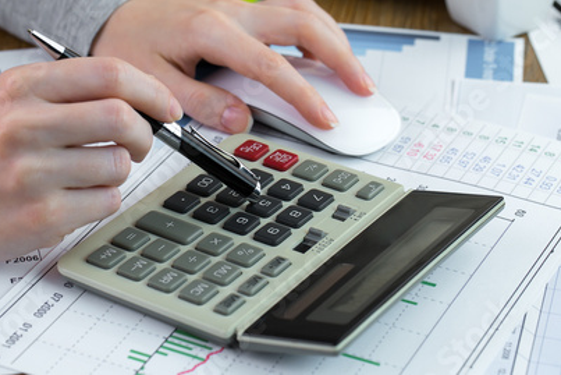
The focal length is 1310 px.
The pen @ (181, 140) — real length, in centimetres? Tell me briefly.
Answer:
Roughly 12.9 cm.
Sanity check: how long is the white computer mouse @ (344, 103) really, in centimetres? Tell me briefly.
Answer:
Estimated 10.1 cm.
I'd like to know the width of the pen @ (181, 140). Give it in centimetres. Tell me briefly.
Answer:
Maybe 1.1 cm.
How far does the pen @ (181, 140) lie from the point of view of this shot, in centimetres? Answer in a sentence.
Answer:
Its depth is about 59.6 cm.
the white computer mouse @ (344, 103) or the calculator @ (276, 248) nearer to camera
Tell me briefly.
Answer:
the calculator
